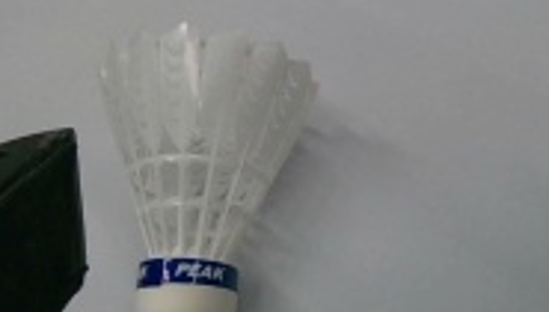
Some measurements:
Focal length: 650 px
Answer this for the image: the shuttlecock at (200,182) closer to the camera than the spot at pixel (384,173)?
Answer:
yes
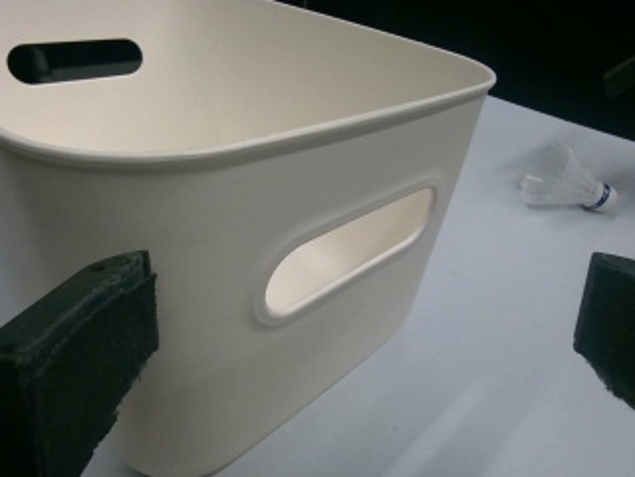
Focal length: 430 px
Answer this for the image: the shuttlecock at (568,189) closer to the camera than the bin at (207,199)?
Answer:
no
